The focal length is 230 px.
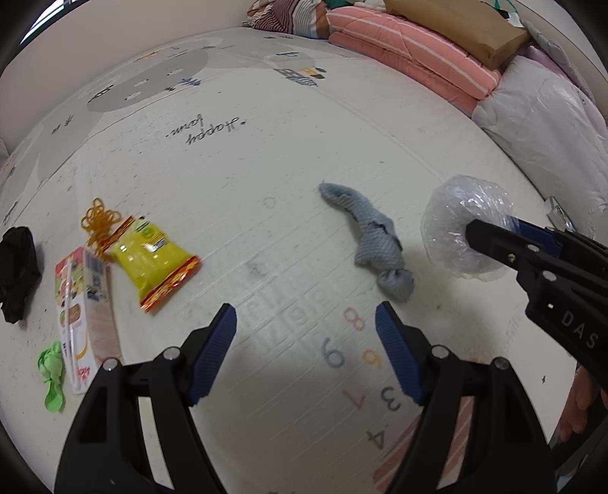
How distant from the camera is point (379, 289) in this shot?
0.194 m

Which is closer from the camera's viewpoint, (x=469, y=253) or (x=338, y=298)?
(x=469, y=253)

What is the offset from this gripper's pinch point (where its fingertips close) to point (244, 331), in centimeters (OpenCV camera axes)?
(-4.6, 3.0, 3.5)

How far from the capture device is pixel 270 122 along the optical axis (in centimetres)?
28.2

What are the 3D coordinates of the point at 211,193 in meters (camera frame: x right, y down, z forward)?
(-0.095, -0.055, 0.220)

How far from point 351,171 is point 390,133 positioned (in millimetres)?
126

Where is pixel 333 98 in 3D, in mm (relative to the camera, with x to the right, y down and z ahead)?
(47, -253, 337)

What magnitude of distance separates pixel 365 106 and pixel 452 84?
0.359m

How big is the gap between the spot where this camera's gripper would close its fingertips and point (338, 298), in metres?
0.063

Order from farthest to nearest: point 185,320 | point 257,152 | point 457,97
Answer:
point 457,97 → point 257,152 → point 185,320

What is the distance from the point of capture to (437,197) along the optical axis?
0.125m

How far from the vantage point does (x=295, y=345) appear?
0.165 m

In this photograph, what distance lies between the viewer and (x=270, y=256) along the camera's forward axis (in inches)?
7.74

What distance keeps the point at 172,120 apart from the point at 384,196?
319mm

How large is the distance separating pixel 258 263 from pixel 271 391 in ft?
0.340

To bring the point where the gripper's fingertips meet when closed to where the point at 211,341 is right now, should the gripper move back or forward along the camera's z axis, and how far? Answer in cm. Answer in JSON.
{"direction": "back", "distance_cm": 4.6}

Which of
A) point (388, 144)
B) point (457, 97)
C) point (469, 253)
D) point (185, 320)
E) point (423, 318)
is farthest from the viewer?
point (457, 97)

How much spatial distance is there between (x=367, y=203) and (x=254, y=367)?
0.162 metres

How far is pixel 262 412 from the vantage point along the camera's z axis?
138mm

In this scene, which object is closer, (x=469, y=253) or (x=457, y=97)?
(x=469, y=253)

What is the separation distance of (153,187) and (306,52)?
1.902 feet

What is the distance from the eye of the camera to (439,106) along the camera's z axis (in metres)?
0.420

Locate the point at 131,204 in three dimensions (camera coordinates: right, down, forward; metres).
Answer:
(-0.193, -0.047, 0.203)

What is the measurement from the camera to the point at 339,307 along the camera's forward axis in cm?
18.3

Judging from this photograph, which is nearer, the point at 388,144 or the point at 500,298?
the point at 500,298

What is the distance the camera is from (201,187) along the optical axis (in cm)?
22.3

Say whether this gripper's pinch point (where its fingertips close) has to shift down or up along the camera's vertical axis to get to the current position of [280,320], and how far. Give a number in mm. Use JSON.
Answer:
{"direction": "down", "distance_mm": 22}
